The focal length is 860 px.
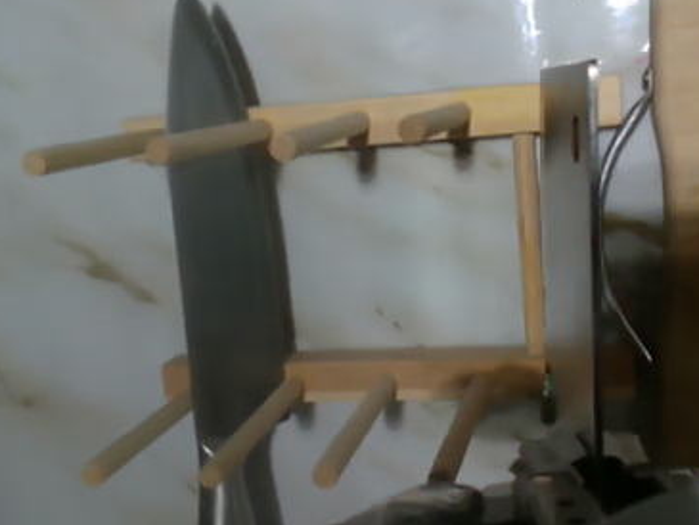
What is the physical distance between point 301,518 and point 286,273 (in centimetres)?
12.1

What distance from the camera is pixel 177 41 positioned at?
35.6 cm

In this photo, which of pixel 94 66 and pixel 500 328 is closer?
pixel 500 328

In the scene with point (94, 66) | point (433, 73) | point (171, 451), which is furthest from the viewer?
point (171, 451)

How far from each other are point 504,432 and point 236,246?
145 millimetres

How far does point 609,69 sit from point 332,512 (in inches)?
9.45

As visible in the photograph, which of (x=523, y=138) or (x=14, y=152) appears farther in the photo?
(x=14, y=152)

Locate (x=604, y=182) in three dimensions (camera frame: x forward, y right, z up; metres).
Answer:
(0.354, 0.106, 0.033)

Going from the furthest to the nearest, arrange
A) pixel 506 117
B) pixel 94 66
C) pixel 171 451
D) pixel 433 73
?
pixel 171 451
pixel 94 66
pixel 433 73
pixel 506 117

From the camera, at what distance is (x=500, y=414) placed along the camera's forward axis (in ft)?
1.26

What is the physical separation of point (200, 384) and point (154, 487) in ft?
0.31

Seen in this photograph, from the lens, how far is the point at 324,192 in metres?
0.39

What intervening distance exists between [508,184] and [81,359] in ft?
0.74

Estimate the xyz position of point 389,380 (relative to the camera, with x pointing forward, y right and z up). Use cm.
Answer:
(37.2, 1.7, -5.1)

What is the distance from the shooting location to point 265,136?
1.182 ft

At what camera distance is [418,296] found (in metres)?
0.39

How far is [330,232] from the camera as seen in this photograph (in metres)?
0.39

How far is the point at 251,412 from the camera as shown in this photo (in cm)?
37.9

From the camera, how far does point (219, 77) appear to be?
1.172 ft

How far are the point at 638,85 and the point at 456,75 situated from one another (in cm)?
7.5

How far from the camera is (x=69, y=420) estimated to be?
44.6 centimetres

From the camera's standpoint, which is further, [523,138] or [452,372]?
[452,372]

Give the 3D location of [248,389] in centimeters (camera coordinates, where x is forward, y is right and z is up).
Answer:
(37.8, -4.3, -5.5)
